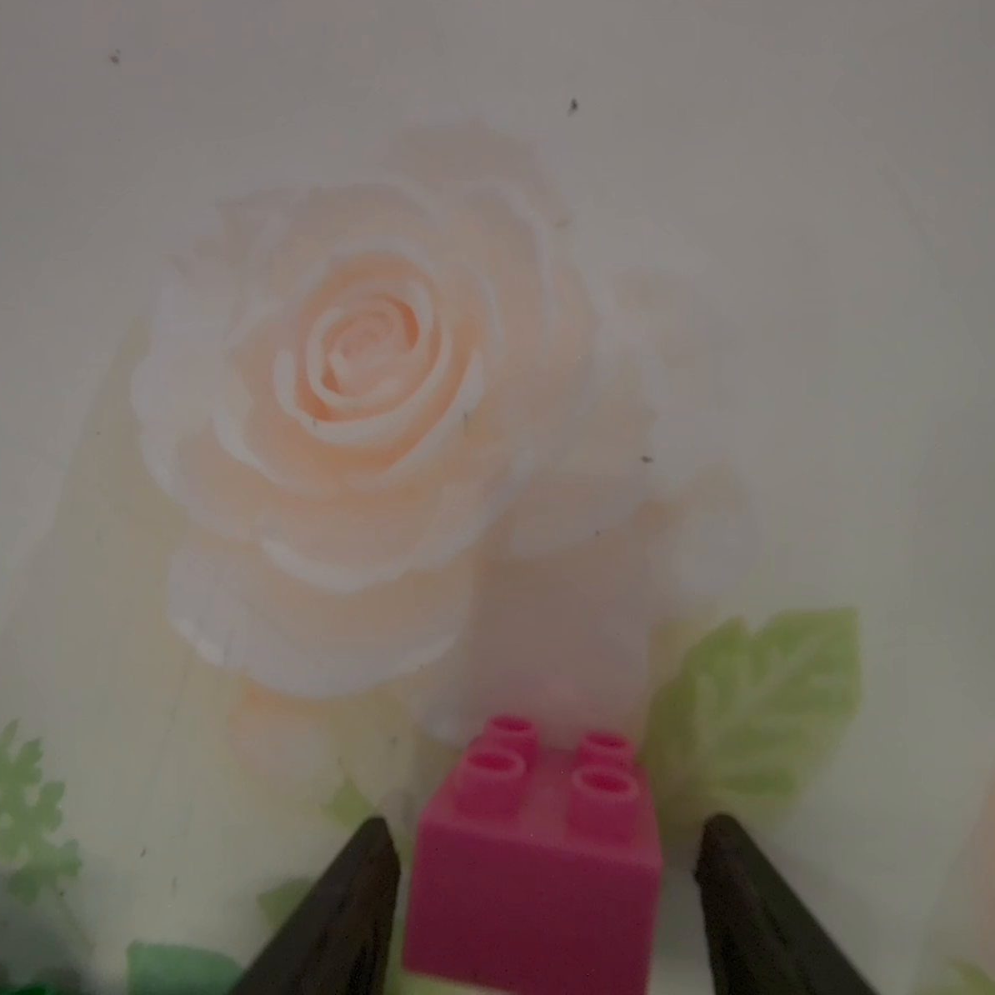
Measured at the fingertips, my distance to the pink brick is 0.9 inches.
